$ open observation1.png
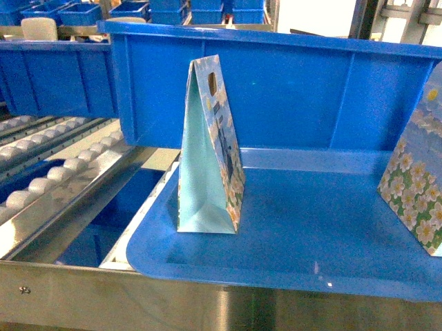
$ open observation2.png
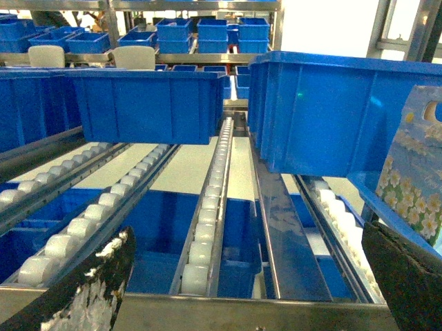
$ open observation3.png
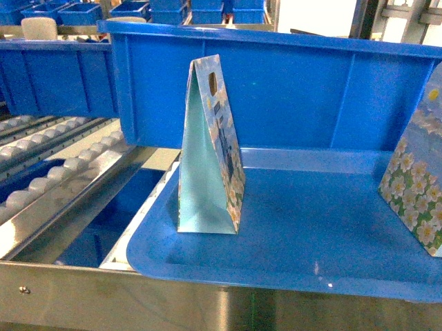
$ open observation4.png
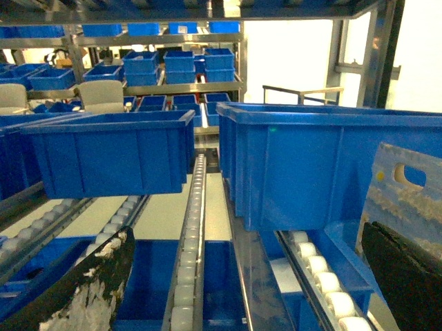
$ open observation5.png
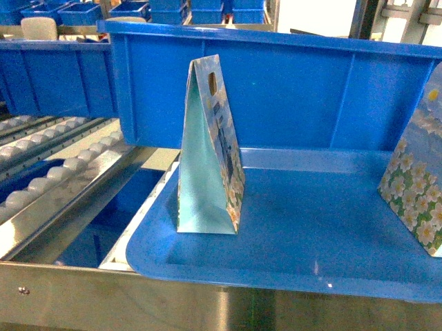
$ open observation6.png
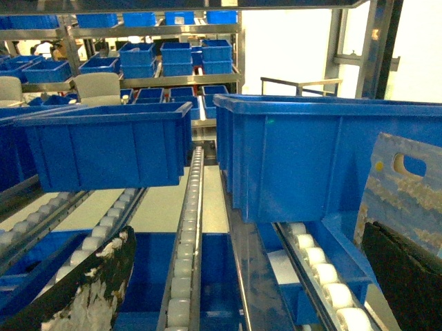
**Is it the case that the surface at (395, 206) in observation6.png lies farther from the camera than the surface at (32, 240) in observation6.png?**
no

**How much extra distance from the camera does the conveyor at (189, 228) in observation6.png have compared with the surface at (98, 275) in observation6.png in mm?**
383 millimetres

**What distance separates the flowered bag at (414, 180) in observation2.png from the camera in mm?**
284 millimetres

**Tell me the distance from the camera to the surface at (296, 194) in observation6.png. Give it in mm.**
391 millimetres

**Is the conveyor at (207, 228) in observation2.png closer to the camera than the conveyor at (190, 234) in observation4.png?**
yes

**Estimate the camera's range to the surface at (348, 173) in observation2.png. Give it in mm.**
413 millimetres

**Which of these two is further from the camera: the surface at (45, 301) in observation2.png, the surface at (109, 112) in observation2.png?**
the surface at (109, 112) in observation2.png

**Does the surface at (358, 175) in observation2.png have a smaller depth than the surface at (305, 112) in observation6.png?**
no

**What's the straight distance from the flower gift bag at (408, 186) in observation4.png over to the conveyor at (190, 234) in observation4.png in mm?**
318 millimetres

